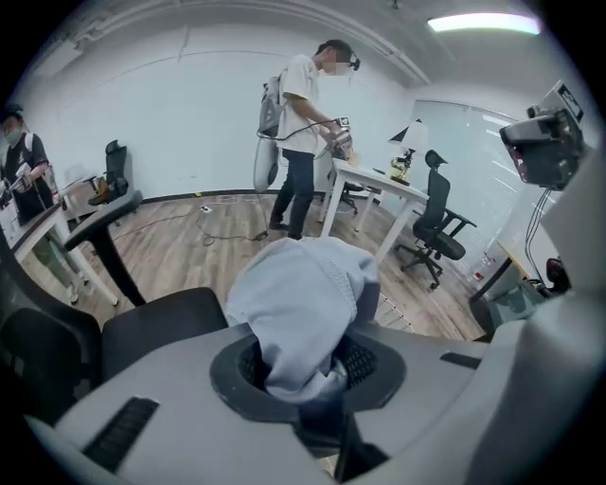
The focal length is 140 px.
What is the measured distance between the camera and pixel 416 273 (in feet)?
4.324

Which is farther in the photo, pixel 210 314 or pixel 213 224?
pixel 213 224

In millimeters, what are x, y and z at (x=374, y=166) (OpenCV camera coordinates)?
(1381, -1549, 2441)

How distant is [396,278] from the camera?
3.961 feet

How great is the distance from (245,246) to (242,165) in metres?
1.481

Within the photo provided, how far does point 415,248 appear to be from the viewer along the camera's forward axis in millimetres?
1739

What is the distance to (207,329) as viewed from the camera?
28.3 centimetres

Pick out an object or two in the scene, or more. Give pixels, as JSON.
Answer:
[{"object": "cloth", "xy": [301, 302]}]

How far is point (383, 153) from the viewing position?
2.317m

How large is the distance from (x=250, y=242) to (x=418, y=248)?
2.196 m

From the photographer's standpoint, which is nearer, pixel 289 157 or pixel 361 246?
pixel 289 157

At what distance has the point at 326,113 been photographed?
169.6cm

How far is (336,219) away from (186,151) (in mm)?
2406

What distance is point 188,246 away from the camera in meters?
1.085

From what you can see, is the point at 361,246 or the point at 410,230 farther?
the point at 410,230

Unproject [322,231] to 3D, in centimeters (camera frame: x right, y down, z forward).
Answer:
(13.2, -9.6, 102.6)

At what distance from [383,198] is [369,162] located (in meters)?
0.839

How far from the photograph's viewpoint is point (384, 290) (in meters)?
1.081
